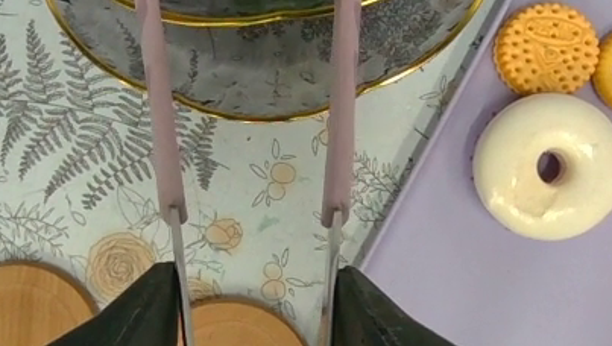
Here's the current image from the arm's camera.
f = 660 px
depth reading for the spot at pixel (x=307, y=248) = 341 mm
closer to camera (the spot at pixel (x=75, y=343) vs the spot at pixel (x=422, y=73)) = The spot at pixel (x=75, y=343)
depth at the spot at pixel (x=457, y=55) = 343 mm
camera depth of the spot at pixel (x=35, y=125) = 338 mm
the spot at pixel (x=75, y=343)–the spot at pixel (x=457, y=55) distance = 286 mm
the spot at pixel (x=410, y=225) distance from viewpoint = 340 mm
the spot at pixel (x=422, y=73) ↔ the spot at pixel (x=35, y=125) distance = 203 mm
